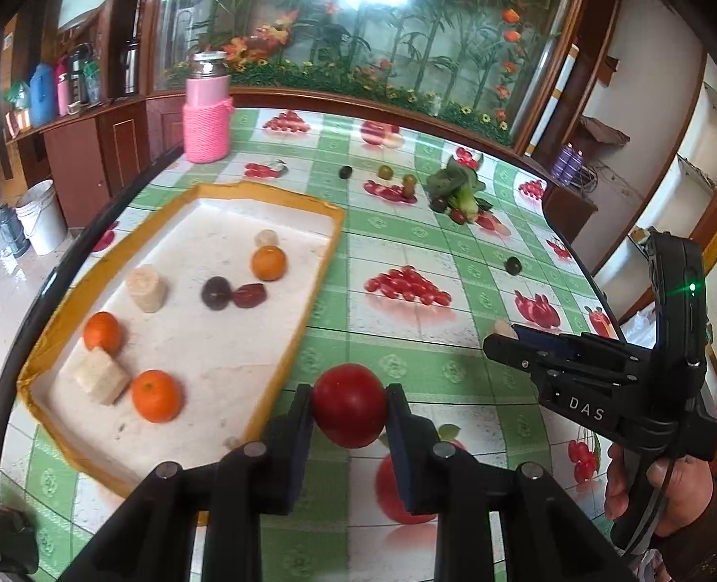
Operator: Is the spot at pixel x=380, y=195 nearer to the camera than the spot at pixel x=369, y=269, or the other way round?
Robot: the spot at pixel x=369, y=269
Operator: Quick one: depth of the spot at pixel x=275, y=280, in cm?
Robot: approximately 26.4cm
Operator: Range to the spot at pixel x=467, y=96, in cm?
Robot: approximately 112.5cm
